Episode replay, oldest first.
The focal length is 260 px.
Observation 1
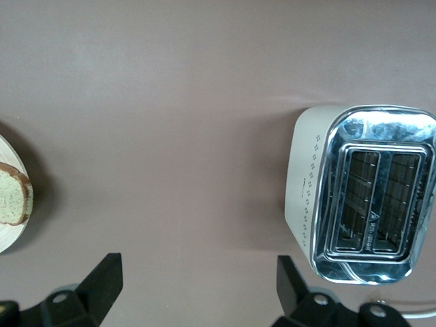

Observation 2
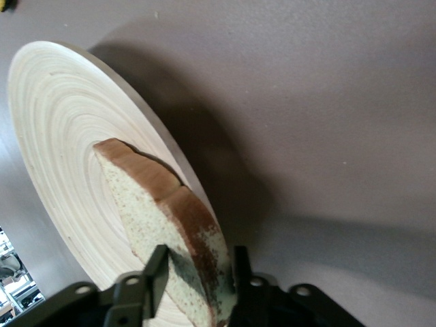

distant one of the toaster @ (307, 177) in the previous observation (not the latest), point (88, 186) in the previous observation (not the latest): Point (88, 186) in the previous observation (not the latest)
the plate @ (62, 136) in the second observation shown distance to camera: 27.1 cm
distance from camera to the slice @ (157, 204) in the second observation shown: 13.7 cm
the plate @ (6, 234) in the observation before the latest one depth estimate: 51.0 cm
